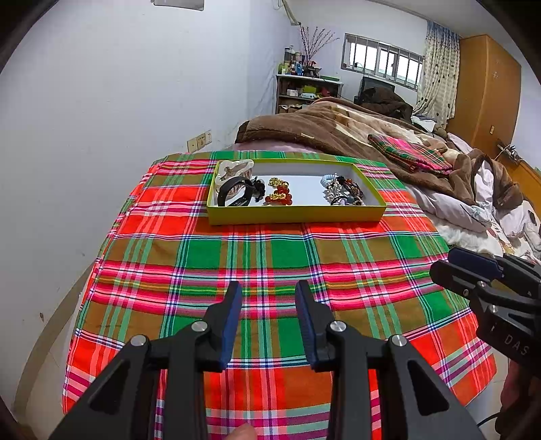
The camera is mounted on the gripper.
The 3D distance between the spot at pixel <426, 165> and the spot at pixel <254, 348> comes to 0.84 m.
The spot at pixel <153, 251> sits 0.25 m from the camera.
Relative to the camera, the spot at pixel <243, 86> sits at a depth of 1.41 m.
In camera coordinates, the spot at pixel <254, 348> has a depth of 0.17 m.
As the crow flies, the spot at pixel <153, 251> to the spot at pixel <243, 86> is 1.70 m.
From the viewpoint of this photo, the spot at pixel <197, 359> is 0.06 m away.
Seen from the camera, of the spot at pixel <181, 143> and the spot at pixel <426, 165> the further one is the spot at pixel <181, 143>.
